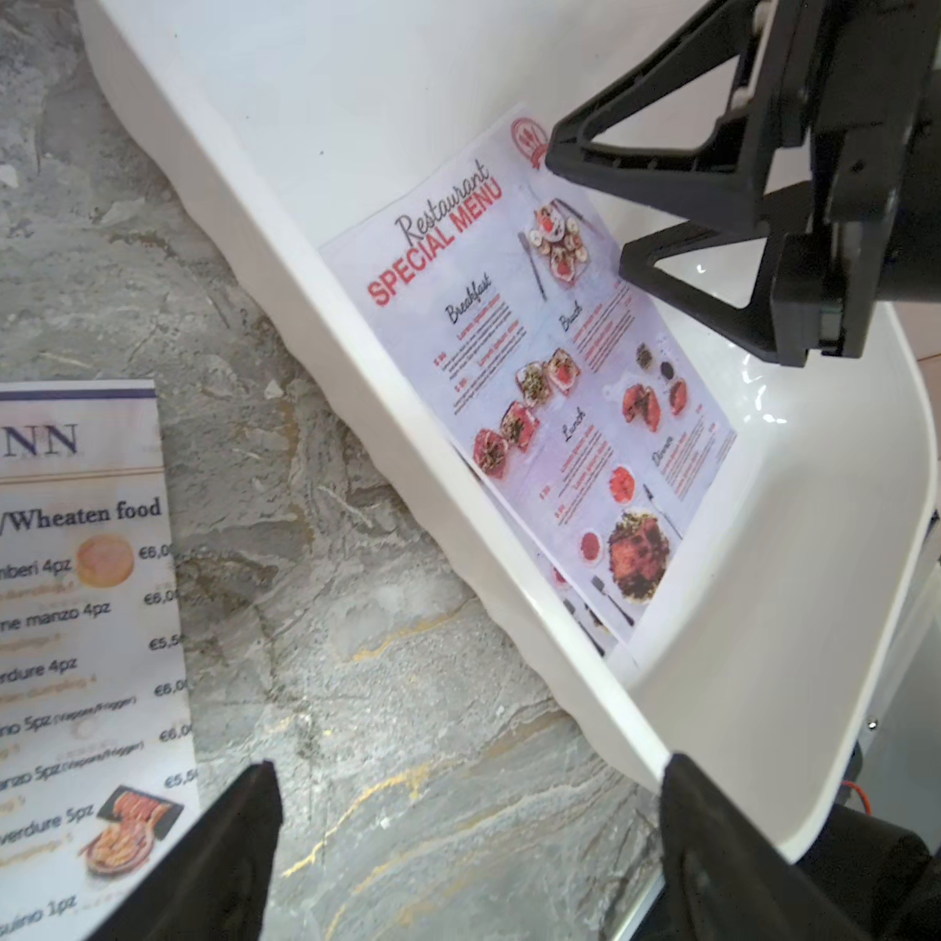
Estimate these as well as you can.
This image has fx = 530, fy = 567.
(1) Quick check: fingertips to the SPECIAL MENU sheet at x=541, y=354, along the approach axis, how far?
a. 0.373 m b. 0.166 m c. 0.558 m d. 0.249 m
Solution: b.
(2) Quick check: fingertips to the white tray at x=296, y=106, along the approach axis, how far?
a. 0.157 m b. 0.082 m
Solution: a.
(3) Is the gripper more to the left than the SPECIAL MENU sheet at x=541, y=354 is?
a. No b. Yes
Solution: b.
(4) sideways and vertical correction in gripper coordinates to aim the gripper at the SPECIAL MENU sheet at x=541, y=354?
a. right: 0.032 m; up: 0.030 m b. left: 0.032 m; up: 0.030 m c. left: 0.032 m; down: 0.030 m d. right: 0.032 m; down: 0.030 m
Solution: a.
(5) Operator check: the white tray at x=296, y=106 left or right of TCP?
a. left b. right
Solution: a.
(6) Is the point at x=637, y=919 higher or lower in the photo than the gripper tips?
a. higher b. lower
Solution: b.
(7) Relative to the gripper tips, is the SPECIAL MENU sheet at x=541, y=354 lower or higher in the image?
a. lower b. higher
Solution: b.
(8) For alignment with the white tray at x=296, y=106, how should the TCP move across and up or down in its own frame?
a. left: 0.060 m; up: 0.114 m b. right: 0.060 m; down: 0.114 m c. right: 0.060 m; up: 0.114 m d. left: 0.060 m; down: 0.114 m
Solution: a.
